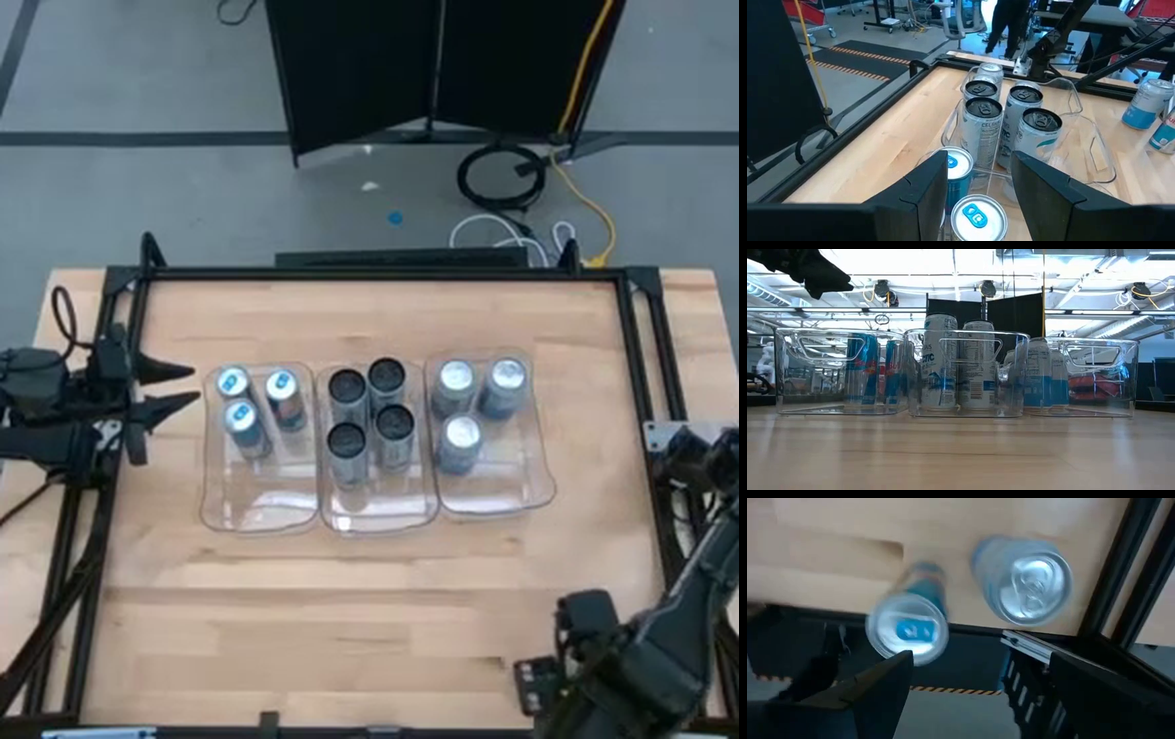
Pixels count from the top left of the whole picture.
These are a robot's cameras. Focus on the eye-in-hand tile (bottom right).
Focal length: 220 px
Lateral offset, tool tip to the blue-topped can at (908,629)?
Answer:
2 inches left.
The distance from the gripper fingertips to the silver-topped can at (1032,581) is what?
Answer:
3 inches.
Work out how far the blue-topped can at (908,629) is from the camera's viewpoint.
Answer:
6 inches.
